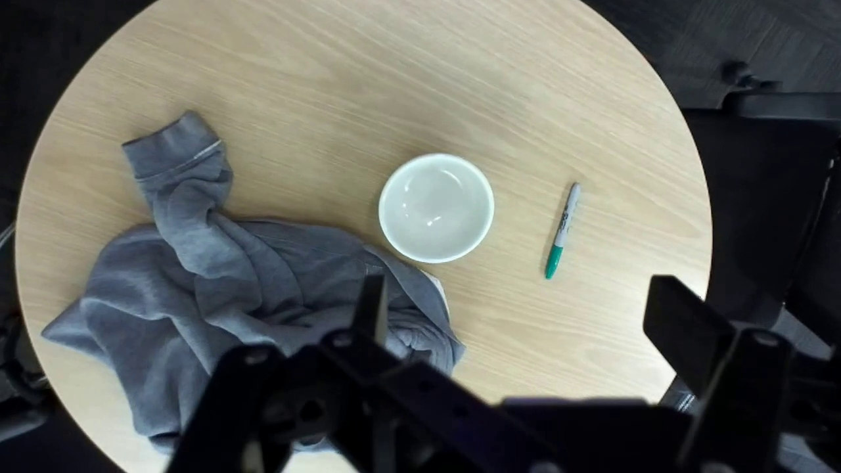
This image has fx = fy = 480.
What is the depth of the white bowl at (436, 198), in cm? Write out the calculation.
True size ≈ 12.8 cm
Edges: (378, 208), (493, 208)
Size in pixels = 493 - 378 = 115 px
Depth = focal length · true size / size in pixels = 480 · 12.8 / 115 = 53.4 cm
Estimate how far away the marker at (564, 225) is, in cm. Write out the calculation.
True size ≈ 13.1 cm
Edges: (547, 279), (578, 183)
Size in pixels = √((578 - 547)² + (279 - 183)²) = 101 px
Depth = focal length · true size / size in pixels = 480 · 13.1 / 101 = 62.3 cm
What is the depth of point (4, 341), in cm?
119.3
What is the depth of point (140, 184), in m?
0.54
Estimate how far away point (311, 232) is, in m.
0.59
